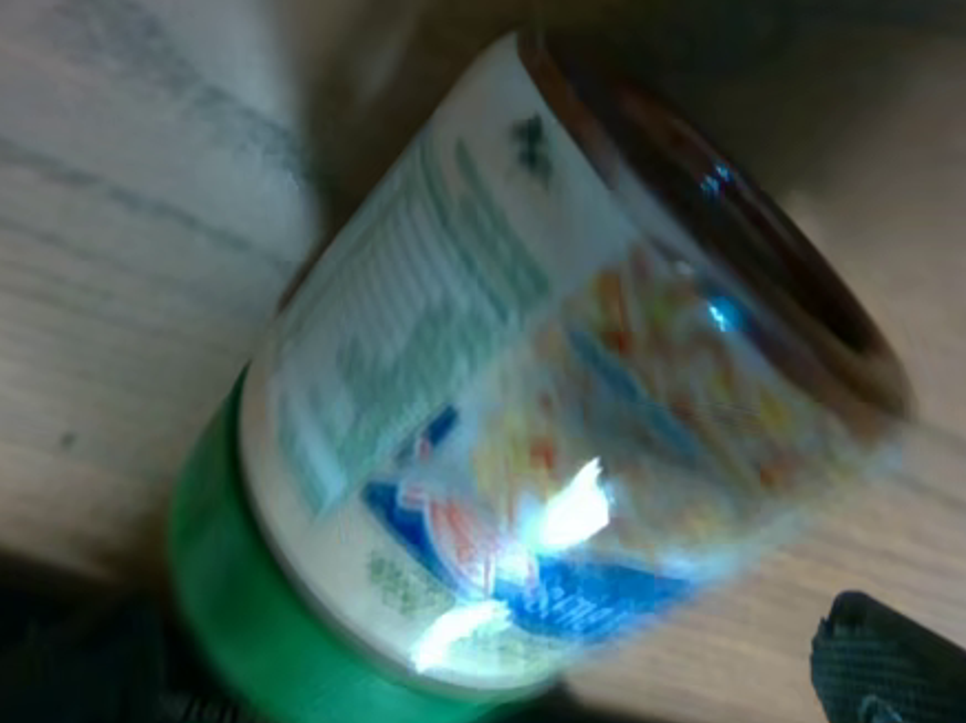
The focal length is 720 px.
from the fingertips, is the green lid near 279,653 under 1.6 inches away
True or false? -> True.
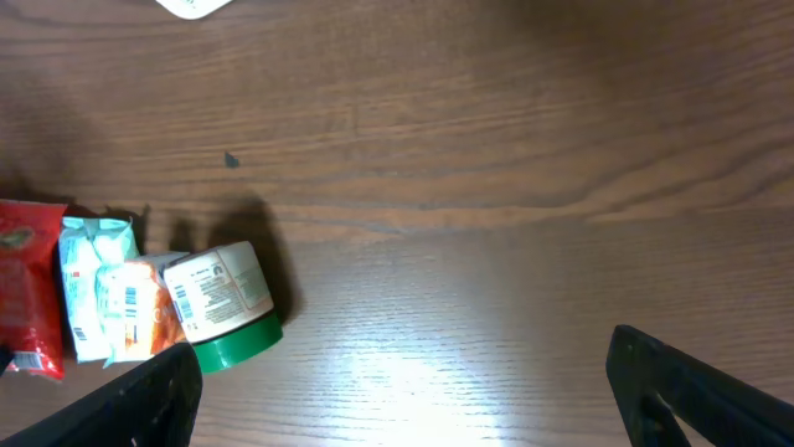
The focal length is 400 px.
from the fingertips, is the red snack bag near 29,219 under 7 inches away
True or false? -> False.
